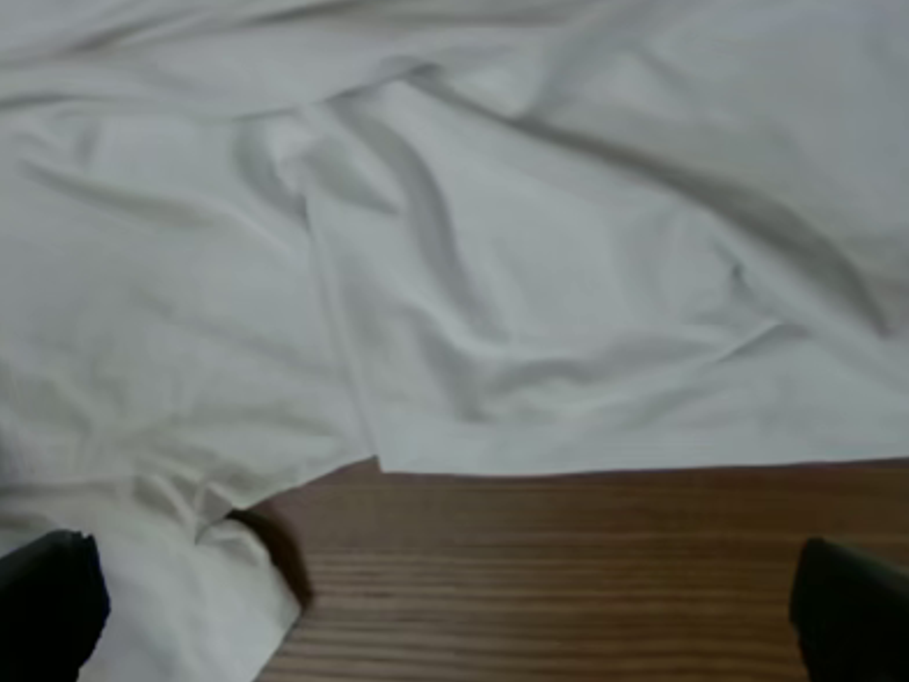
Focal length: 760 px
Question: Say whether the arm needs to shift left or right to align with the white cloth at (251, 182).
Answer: left

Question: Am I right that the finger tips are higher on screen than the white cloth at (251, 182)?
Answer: no

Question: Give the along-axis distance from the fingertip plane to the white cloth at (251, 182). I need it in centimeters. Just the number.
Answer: 25.2

